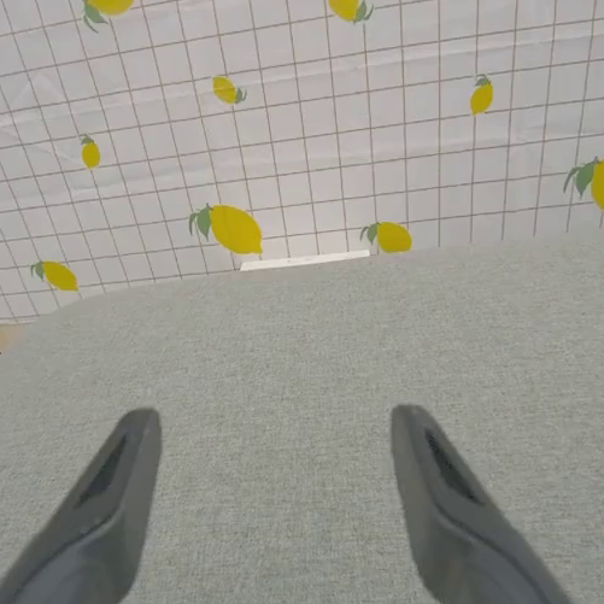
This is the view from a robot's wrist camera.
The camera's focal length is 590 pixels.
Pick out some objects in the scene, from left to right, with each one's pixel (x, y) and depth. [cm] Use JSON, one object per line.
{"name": "lemon print panel", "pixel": [238, 232], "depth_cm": 98.3}
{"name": "lemon print panel", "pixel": [392, 238], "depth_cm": 95.7}

